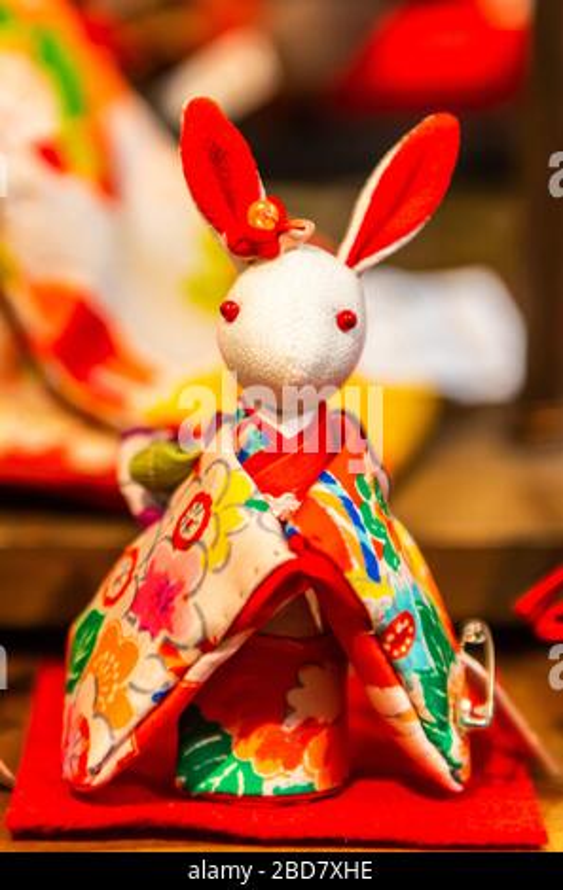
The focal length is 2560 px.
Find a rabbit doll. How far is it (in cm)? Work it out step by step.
Pixel: (275, 525)
Edge pixels: (241, 792), (423, 122)
Size in pixels = √((423 − 241)² + (792 − 122)²) = 694 px
True size ≈ 11.4 cm
Depth = focal length × true size / size in pixels = 2560 × 11.4 / 694 = 42.1 cm
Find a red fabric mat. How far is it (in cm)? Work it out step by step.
Pixel: (281, 820)
Edge pixels: (19, 783), (535, 805)
Size in pixels = √((535 − 19)² + (805 − 783)²) = 516 px
True size ≈ 8.6 cm
Depth = focal length × true size / size in pixels = 2560 × 8.6 / 516 = 42.7 cm
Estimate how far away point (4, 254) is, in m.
0.557
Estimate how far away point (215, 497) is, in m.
0.420
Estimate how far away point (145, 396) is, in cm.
54.7
